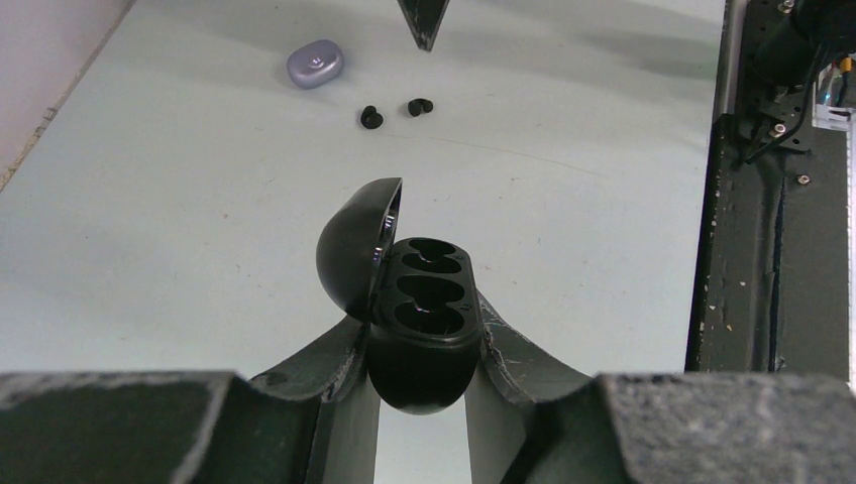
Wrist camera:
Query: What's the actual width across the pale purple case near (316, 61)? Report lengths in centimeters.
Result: around 6.3cm
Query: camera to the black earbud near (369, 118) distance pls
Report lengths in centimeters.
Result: around 46.5cm
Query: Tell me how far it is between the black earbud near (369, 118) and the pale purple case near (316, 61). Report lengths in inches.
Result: around 3.5in
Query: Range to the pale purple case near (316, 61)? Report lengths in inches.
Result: around 18.6in
